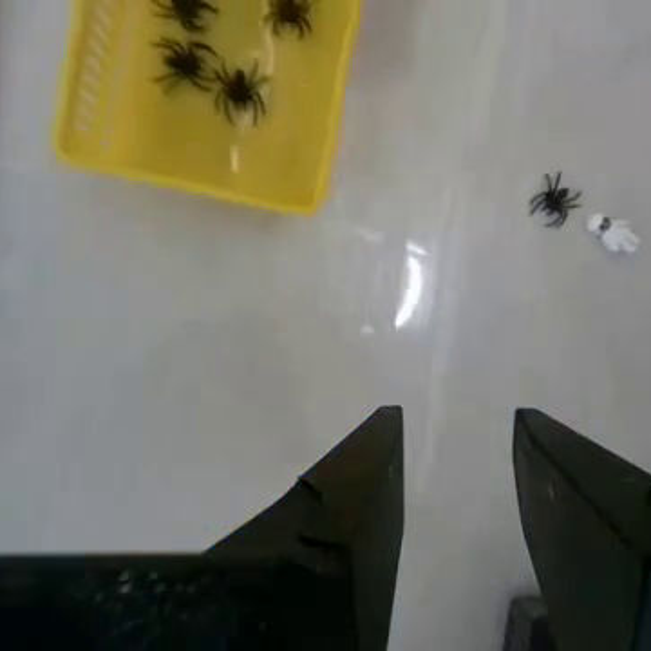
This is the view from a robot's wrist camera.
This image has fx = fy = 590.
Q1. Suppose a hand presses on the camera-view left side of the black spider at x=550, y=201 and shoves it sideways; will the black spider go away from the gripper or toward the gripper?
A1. away from the gripper

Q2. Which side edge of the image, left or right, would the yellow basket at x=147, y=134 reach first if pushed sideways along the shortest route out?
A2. left

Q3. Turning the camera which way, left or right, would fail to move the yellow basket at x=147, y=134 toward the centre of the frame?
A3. right

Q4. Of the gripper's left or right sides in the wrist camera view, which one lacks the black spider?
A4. left

